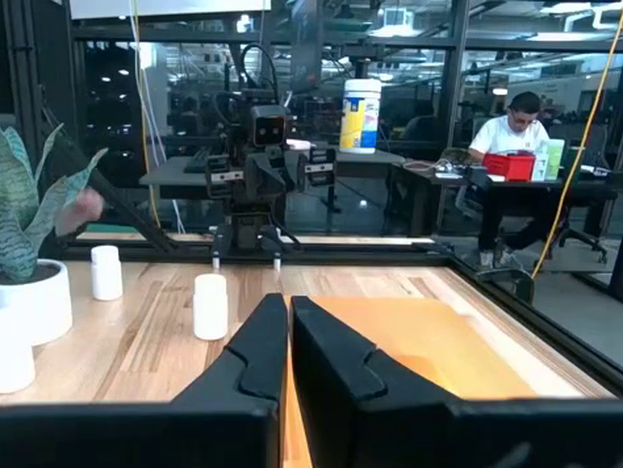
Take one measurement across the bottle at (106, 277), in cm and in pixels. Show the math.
Real span ≈ 7.6 cm
Endpoints: (105, 246), (108, 299)
Apparent span = √((108 − 105)² + (299 − 246)²) = 53 px
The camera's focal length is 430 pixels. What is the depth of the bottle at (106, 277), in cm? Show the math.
Depth = focal length × real span ÷ apparent span = 430 × 7.6 ÷ 53 = 61.7 cm
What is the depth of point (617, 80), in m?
3.15
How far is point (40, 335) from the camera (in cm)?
48.8
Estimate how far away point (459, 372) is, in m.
0.43
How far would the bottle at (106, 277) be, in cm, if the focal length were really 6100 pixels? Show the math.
Depth = focal length × real span ÷ apparent span = 6100 × 7.6 ÷ 53 = 874.7 cm
